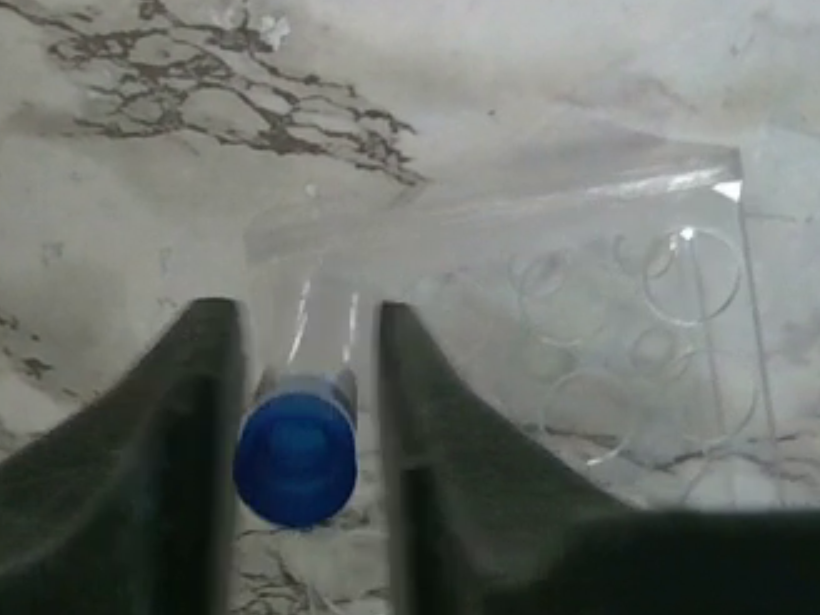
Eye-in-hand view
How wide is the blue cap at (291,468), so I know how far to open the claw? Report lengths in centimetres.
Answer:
1.3cm
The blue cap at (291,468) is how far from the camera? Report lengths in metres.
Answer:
0.112m
